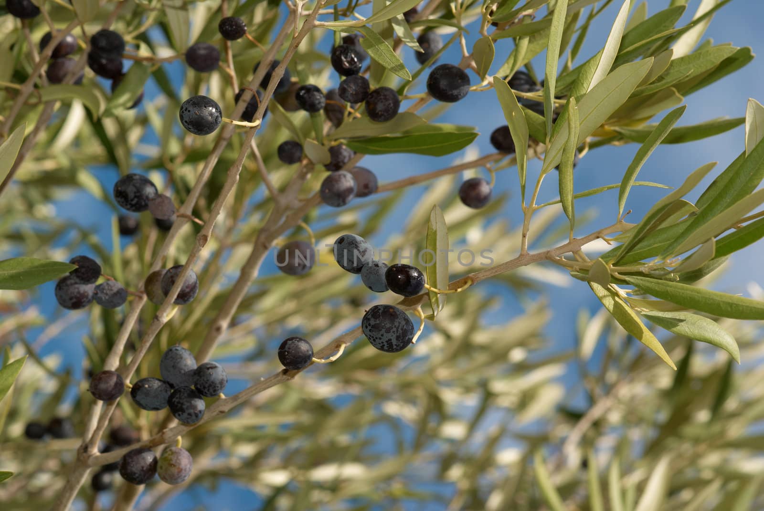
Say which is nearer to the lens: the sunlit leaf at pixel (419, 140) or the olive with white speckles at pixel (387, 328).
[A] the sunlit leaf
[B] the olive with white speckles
B
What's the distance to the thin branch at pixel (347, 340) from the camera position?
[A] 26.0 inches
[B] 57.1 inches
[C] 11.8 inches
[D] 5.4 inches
C
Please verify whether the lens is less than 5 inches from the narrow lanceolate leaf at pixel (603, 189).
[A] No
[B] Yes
A
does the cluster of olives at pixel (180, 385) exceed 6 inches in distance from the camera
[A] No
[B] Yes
B
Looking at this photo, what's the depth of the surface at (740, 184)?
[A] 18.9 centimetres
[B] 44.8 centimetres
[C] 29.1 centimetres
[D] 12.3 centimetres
C
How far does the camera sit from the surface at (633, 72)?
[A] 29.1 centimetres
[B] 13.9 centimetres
A
